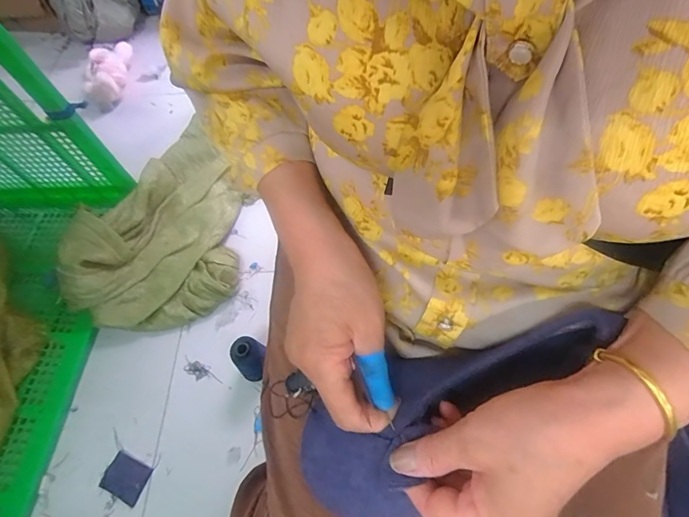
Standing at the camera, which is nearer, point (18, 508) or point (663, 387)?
point (663, 387)

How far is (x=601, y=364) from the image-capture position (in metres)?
0.227

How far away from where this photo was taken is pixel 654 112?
0.486ft

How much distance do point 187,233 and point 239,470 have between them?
1.704 ft

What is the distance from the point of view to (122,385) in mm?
828

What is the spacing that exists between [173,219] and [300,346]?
0.833m

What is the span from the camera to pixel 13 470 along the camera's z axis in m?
0.779

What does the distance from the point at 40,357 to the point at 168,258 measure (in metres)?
0.309

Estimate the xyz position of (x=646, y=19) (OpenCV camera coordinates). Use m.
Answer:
(0.111, -0.088, 0.143)

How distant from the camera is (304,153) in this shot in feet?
1.000

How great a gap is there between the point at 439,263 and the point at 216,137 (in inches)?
8.08

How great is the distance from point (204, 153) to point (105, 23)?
65.7 centimetres

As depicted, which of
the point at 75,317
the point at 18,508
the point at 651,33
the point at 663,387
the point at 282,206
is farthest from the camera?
the point at 75,317

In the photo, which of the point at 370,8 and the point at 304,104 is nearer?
the point at 370,8

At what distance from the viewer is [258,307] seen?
0.886m

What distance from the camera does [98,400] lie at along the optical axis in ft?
2.663

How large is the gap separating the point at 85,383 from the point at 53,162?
0.508 metres

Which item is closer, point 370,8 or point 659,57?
point 659,57

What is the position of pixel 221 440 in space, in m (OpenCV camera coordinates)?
(-0.225, 0.333, 0.766)

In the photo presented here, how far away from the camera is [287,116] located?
1.005ft

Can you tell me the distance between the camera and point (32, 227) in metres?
1.028

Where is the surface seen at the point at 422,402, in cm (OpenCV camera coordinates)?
(5.3, 9.7, 27.8)

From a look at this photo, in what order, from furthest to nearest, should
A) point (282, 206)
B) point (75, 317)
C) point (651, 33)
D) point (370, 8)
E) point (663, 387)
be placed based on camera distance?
point (75, 317)
point (282, 206)
point (663, 387)
point (370, 8)
point (651, 33)
